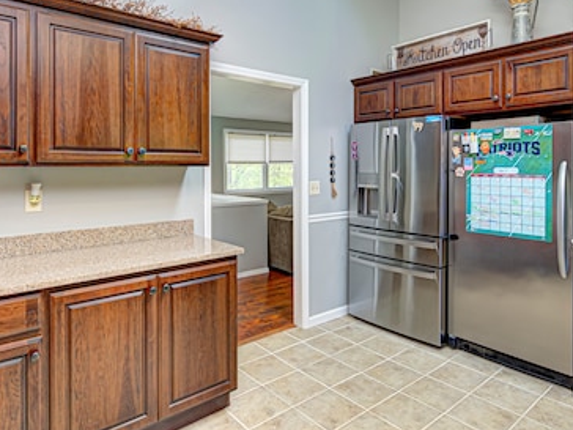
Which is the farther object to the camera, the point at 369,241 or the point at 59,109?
the point at 369,241

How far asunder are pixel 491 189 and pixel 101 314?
7.97 ft

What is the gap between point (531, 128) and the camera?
8.54 feet

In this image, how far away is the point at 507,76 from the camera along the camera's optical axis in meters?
2.78

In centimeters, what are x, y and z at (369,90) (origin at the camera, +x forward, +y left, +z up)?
(370, -74, 112)

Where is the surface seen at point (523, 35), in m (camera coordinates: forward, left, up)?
(2.89, -1.71, 1.29)

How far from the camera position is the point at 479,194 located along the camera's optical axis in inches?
115

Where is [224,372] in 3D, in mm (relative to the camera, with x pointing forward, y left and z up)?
(2455, 330, -833)

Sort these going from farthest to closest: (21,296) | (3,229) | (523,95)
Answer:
(523,95) → (3,229) → (21,296)

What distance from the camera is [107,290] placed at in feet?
6.52

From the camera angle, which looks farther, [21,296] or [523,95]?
[523,95]

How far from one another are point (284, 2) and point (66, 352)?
275cm

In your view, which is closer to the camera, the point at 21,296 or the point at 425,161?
the point at 21,296

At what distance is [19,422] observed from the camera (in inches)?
72.9

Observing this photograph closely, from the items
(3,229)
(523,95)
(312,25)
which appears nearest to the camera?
(3,229)

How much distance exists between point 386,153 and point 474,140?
27.2 inches

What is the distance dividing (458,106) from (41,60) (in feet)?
8.74

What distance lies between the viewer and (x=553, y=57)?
2.53 m

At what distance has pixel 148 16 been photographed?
2.20 meters

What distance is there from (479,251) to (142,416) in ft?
7.46

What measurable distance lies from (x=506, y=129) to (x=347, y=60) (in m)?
1.59

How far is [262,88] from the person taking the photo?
18.4ft

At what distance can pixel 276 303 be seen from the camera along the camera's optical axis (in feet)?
14.0
